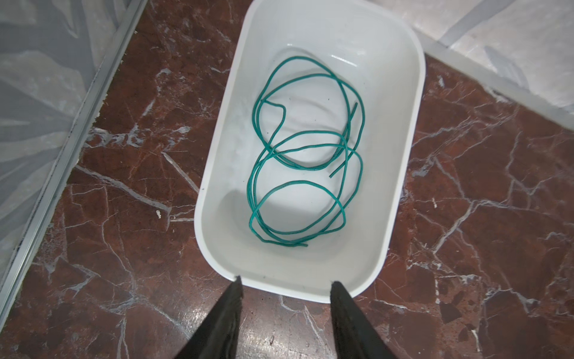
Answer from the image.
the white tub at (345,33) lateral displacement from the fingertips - Right by 6.2 centimeters
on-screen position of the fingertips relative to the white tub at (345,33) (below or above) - Below
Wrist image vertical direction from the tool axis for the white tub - Up
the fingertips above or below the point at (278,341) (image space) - Above
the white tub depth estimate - 19.9 centimeters
